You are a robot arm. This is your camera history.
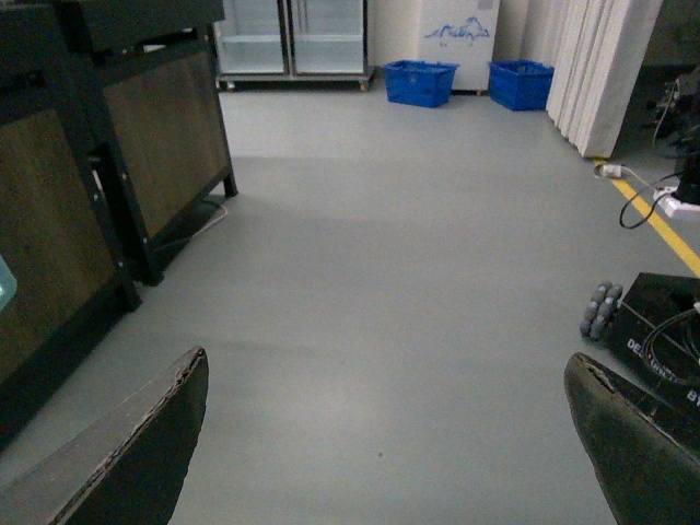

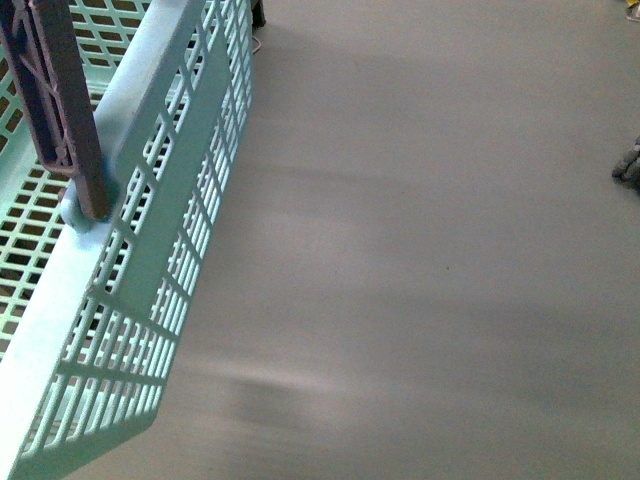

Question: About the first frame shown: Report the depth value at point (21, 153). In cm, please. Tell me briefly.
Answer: It's 83.2 cm away.

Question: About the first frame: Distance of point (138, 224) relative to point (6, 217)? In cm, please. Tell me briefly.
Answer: That's roughly 37.3 cm.

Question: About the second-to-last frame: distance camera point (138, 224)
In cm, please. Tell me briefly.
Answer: 117.7 cm, roughly.

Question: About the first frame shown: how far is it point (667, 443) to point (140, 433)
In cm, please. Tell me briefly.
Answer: It comes to 8.6 cm.

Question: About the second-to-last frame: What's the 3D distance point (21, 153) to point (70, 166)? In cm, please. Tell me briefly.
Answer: My estimate is 11.7 cm.

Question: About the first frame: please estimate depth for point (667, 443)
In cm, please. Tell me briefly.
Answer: Roughly 7.0 cm.

